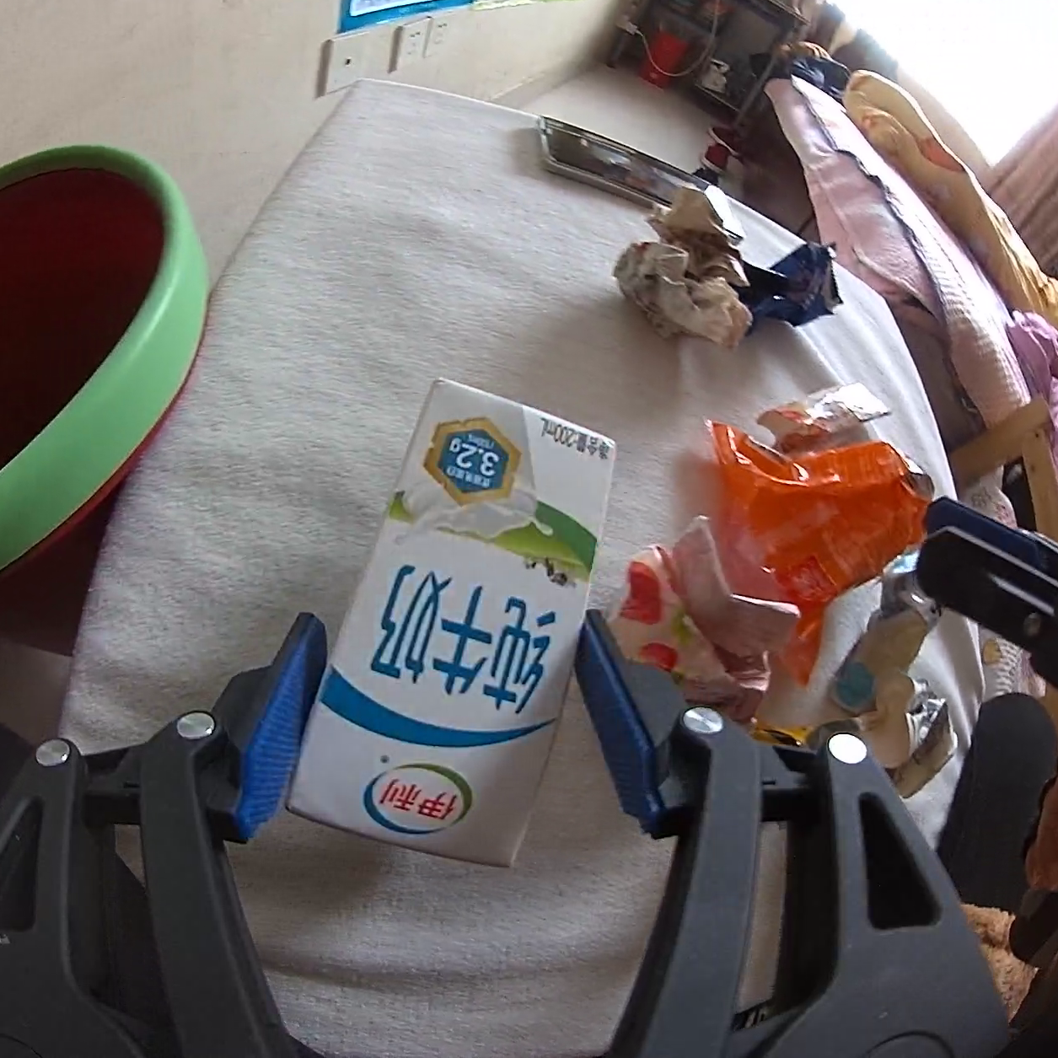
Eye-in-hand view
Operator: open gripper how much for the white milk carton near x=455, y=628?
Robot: 5.0 cm.
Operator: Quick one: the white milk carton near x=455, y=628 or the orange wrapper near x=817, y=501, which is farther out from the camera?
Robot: The orange wrapper.
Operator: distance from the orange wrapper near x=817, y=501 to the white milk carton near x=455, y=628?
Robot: 17.0 cm.
